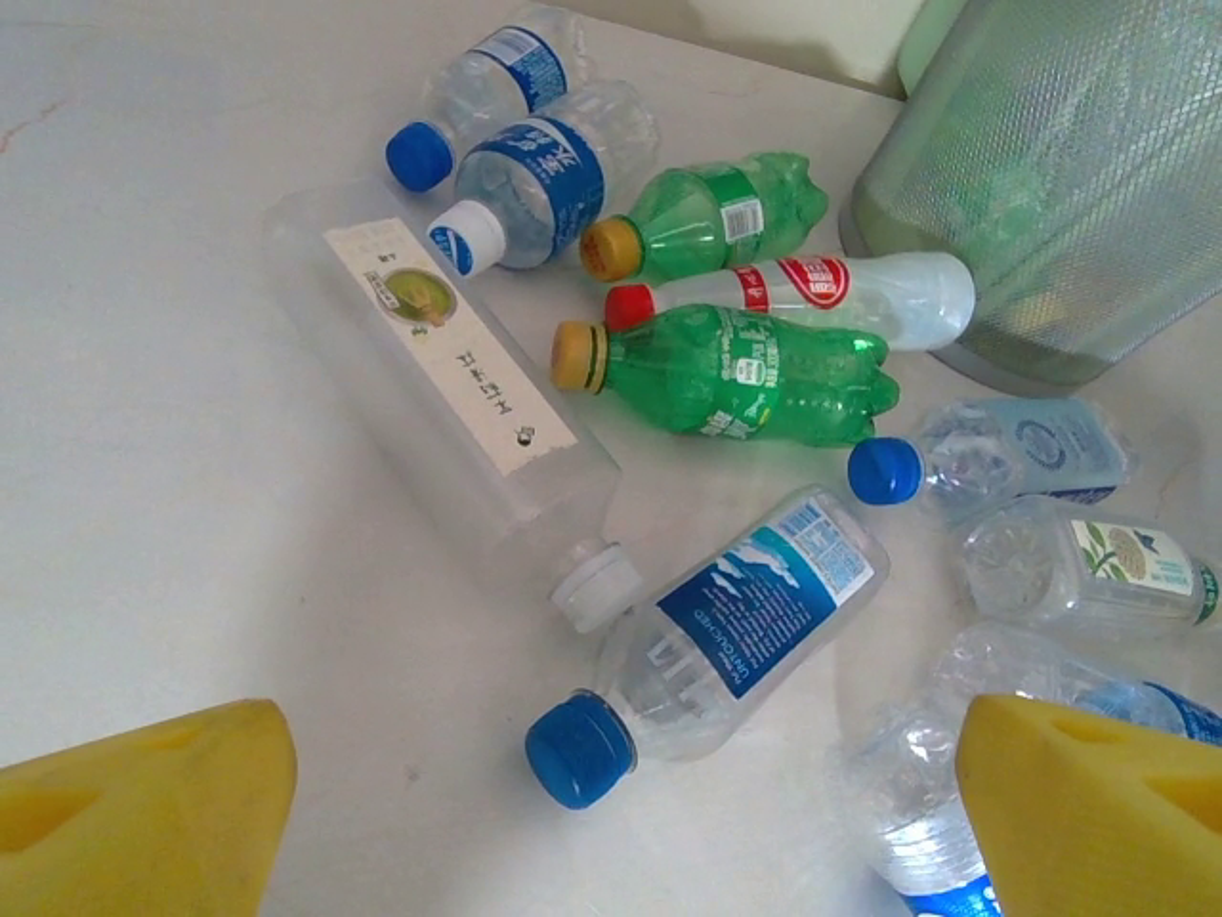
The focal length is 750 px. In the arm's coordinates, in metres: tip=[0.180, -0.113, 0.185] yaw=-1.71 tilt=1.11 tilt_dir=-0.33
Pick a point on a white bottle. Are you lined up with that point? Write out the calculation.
White bottle: pixel (690, 663)
Spot straight below the gripper: (425, 891)
Offset right in the picture ~ 0.067 m
Offset up in the picture ~ 0.060 m
Picture right, in the arm's axes = (cos(yaw), sin(yaw)) = (cos(-1.71), sin(-1.71)) = (-0.139, -0.990)
Picture up, in the arm's axes = (-sin(yaw), cos(yaw)) = (0.990, -0.139)
Move = offset right * picture right + offset up * picture up = 0.067 * (-0.139, -0.990) + 0.060 * (0.990, -0.139) = (0.050, -0.075) m
Target = tip + move = (0.180, -0.113) + (0.050, -0.075) = (0.230, -0.188) m
Distance to move = sqrt(0.050**2 + (-0.075)**2) = 0.090 m
Lined up (within 0.02 m)? 0.090 >= 0.02, so no
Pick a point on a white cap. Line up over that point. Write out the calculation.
White cap: pixel (604, 583)
Spot straight below the gripper: (425, 891)
Offset right in the picture ~ 0.043 m
Offset up in the picture ~ 0.091 m
Picture right, in the arm's axes = (cos(yaw), sin(yaw)) = (cos(-1.71), sin(-1.71)) = (-0.139, -0.990)
Picture up, in the arm's axes = (-sin(yaw), cos(yaw)) = (0.990, -0.139)
Move = offset right * picture right + offset up * picture up = 0.043 * (-0.139, -0.990) + 0.091 * (0.990, -0.139) = (0.084, -0.055) m
Target = tip + move = (0.180, -0.113) + (0.084, -0.055) = (0.264, -0.168) m
Distance to move = sqrt(0.084**2 + (-0.055)**2) = 0.100 m
Lined up before moving (within 0.02 m)? 0.100 >= 0.02, so no
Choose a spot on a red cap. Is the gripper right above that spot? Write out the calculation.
Red cap: pixel (631, 304)
Spot straight below the gripper: (425, 891)
Offset right in the picture ~ 0.060 m
Offset up in the picture ~ 0.247 m
Picture right, in the arm's axes = (cos(yaw), sin(yaw)) = (cos(-1.71), sin(-1.71)) = (-0.139, -0.990)
Picture up, in the arm's axes = (-sin(yaw), cos(yaw)) = (0.990, -0.139)
Move = offset right * picture right + offset up * picture up = 0.060 * (-0.139, -0.990) + 0.247 * (0.990, -0.139) = (0.236, -0.094) m
Target = tip + move = (0.180, -0.113) + (0.236, -0.094) = (0.416, -0.207) m
Distance to move = sqrt(0.236**2 + (-0.094)**2) = 0.254 m
Lined up (within 0.02 m)? 0.254 >= 0.02, so no
